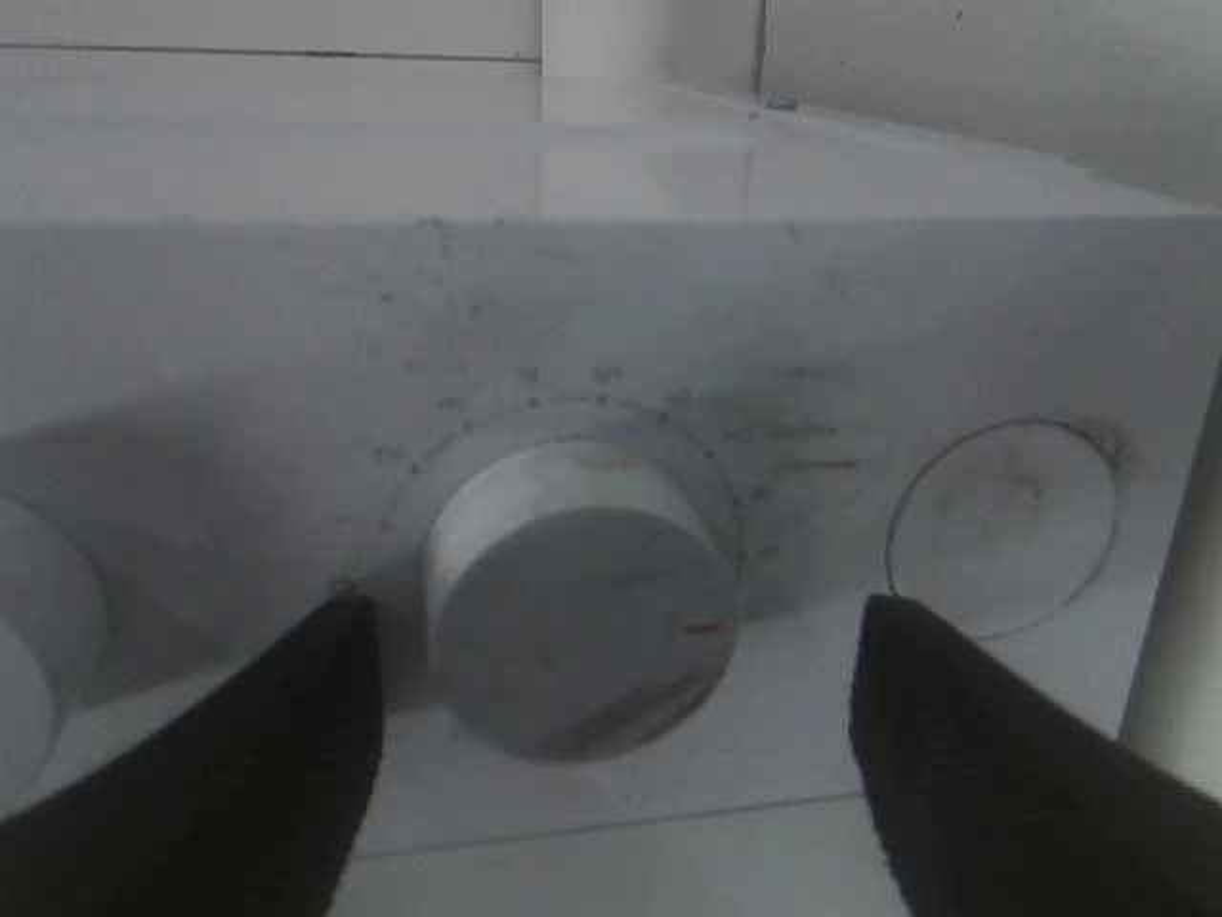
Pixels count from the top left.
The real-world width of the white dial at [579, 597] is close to 3.7cm.
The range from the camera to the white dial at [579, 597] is 10.9cm.
